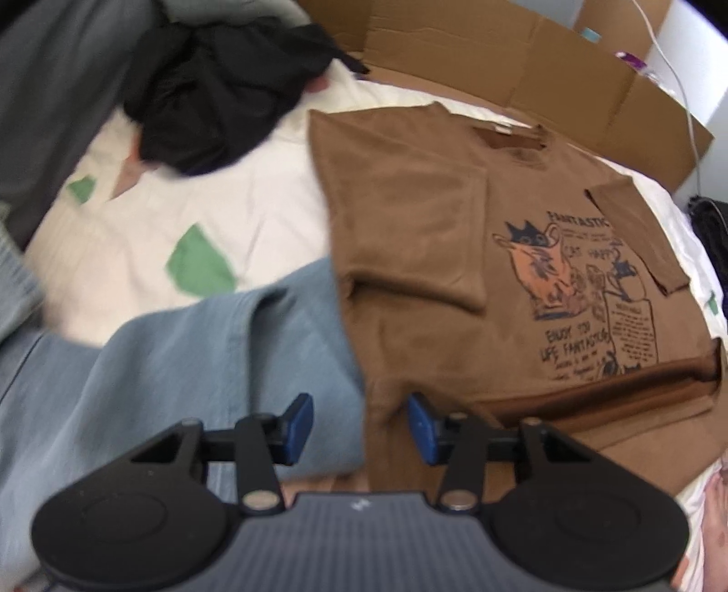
What's the distance from my viewpoint to the brown T-shirt at pixel <455, 255>? Answer in a sentence. Measured from the camera, the brown T-shirt at pixel <455, 255> is 266 millimetres away.
Who's closer to the camera, the spot at pixel <254, 562> or the spot at pixel <80, 351>? Answer in a sentence. Weighing the spot at pixel <254, 562> against the spot at pixel <80, 351> for camera distance, the nearer is the spot at pixel <254, 562>.
Does the spot at pixel <380, 212> appear closer to the camera than the spot at pixel <473, 70> in this picture? yes
What distance is the spot at pixel <192, 328> from the camera at? Answer in a sentence. By my estimate, the spot at pixel <192, 328> is 198 millimetres from the camera.
How far is the brown T-shirt at pixel <455, 255> to the spot at pixel <380, 212>? Answer in a sentence. Measured point to point, the brown T-shirt at pixel <455, 255> and the spot at pixel <380, 212> are 72 millimetres apart.
Please tell me the depth of the spot at pixel <229, 226> as seen from the camera. Answer in a sentence. In camera coordinates, the spot at pixel <229, 226> has a depth of 250 millimetres.
Camera distance of the spot at pixel <170, 284>? Answer in a sentence. Relative to the camera, the spot at pixel <170, 284> sits at a depth of 223 millimetres.
Estimate the distance that separates the spot at pixel <229, 226> and the spot at pixel <80, 351>. Answer in a sentence. A straight line from the spot at pixel <229, 226> to the spot at pixel <80, 351> would be 153 millimetres long.
